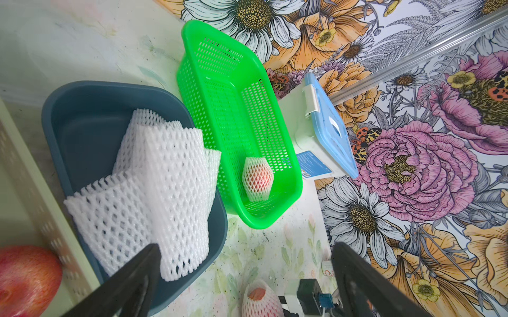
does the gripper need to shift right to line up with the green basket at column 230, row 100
no
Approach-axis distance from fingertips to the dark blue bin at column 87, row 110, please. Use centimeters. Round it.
Estimated 16 cm.
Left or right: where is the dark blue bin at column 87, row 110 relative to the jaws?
Going by the photo, left.
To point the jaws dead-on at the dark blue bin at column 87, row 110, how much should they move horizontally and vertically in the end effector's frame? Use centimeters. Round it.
It's 20 cm left and 3 cm up.
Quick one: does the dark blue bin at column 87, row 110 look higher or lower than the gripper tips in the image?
In the image, the dark blue bin at column 87, row 110 appears higher than the gripper tips.
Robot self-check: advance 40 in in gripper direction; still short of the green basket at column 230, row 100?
no
